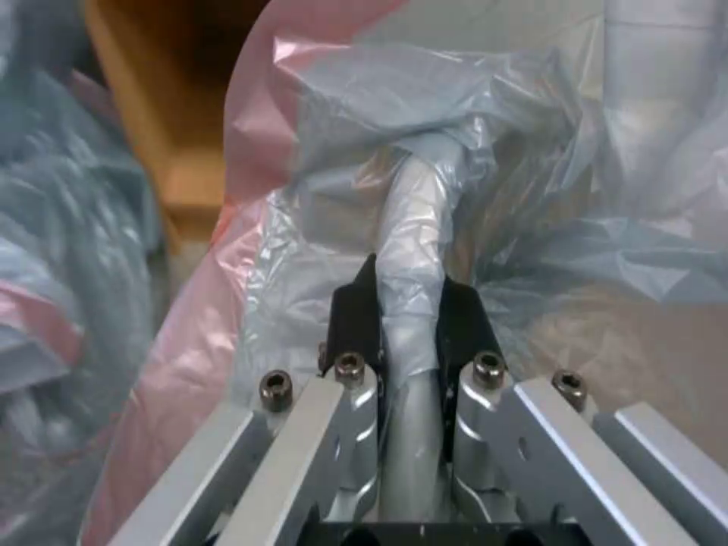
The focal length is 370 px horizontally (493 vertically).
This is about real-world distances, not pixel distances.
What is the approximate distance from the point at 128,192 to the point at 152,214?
0.028 metres

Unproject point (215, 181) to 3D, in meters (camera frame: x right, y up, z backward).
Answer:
(-0.183, 0.085, -0.457)

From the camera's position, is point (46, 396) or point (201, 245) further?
point (201, 245)

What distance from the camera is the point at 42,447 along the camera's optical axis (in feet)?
1.074

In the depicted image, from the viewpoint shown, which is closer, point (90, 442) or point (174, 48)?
point (90, 442)

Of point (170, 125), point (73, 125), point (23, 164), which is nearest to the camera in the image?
point (23, 164)

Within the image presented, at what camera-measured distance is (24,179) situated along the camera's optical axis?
0.304 meters

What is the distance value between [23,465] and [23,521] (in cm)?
8.6

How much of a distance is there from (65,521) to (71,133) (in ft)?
0.871

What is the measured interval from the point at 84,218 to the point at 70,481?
0.558 ft

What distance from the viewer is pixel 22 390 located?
0.318 meters

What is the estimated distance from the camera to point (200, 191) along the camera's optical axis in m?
0.444

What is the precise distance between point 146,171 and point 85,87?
124 mm

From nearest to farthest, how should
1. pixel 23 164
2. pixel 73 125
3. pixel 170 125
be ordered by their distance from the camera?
pixel 23 164 < pixel 73 125 < pixel 170 125

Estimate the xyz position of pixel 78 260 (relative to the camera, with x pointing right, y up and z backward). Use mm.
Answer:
(-248, 9, -320)

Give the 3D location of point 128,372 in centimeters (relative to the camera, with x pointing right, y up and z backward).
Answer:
(-22.5, -7.1, -35.2)

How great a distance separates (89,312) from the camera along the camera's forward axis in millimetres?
319

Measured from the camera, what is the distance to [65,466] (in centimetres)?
32.7

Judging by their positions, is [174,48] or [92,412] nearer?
[92,412]

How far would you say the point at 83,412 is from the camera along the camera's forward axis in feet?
1.109

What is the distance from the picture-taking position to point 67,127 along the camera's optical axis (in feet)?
1.186

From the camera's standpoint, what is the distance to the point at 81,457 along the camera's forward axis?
32.4cm

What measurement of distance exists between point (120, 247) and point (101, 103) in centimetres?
14.8
